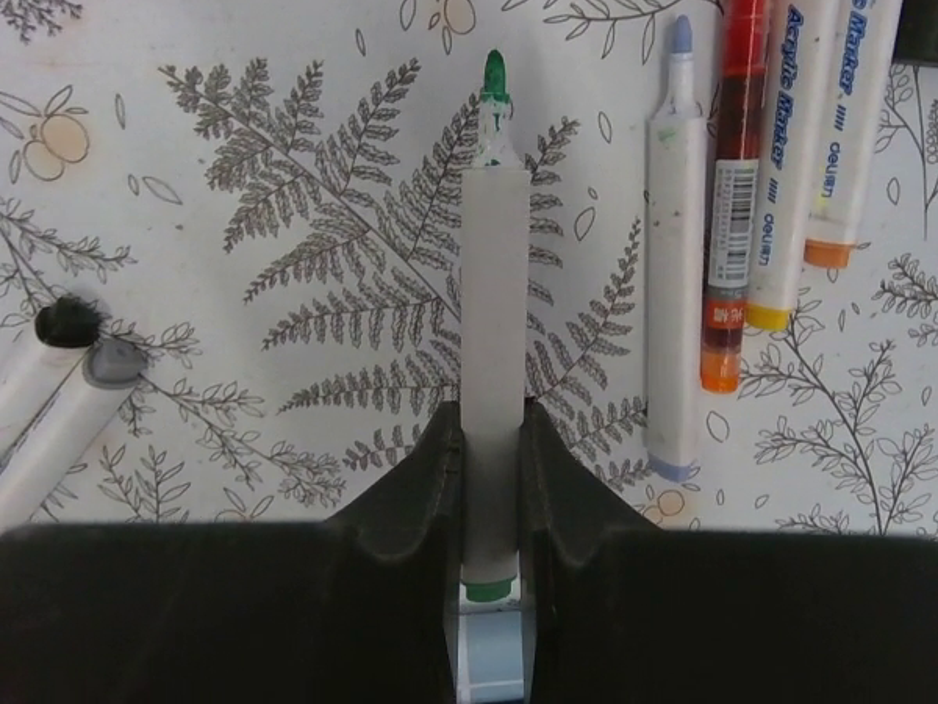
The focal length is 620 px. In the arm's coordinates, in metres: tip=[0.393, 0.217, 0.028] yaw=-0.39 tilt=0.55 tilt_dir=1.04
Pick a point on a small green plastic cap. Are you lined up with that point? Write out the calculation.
Small green plastic cap: pixel (477, 593)
Spot straight below the gripper: (495, 414)
Offset right in the image: about -0.006 m
Offset up in the image: about -0.024 m
Image right, in the arm's axes = (cos(yaw), sin(yaw)) = (cos(-0.39), sin(-0.39)) = (0.925, -0.380)
Image up, in the arm's axes = (-sin(yaw), cos(yaw)) = (0.380, 0.925)
Move = offset right * image right + offset up * image up = -0.006 * (0.925, -0.380) + (-0.024) * (0.380, 0.925) = (-0.015, -0.020) m
Goal = tip + move = (0.393, 0.217) + (-0.015, -0.020) = (0.378, 0.197) m
Length of the move = sqrt((-0.015)^2 + (-0.020)^2) = 0.025 m
Lined up (within 0.02 m)? 0.025 >= 0.02, so no
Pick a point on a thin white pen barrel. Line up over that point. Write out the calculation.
Thin white pen barrel: pixel (494, 191)
Spot straight below the gripper: (495, 414)
Offset right in the image: about -0.002 m
Offset up in the image: about 0.054 m
Image right, in the arm's axes = (cos(yaw), sin(yaw)) = (cos(-0.39), sin(-0.39)) = (0.925, -0.380)
Image up, in the arm's axes = (-sin(yaw), cos(yaw)) = (0.380, 0.925)
Move = offset right * image right + offset up * image up = -0.002 * (0.925, -0.380) + 0.054 * (0.380, 0.925) = (0.019, 0.051) m
Goal = tip + move = (0.393, 0.217) + (0.019, 0.051) = (0.412, 0.268) m
Length of the move = sqrt(0.019^2 + 0.051^2) = 0.054 m
Lined up before moving (within 0.02 m)? 0.054 >= 0.02, so no
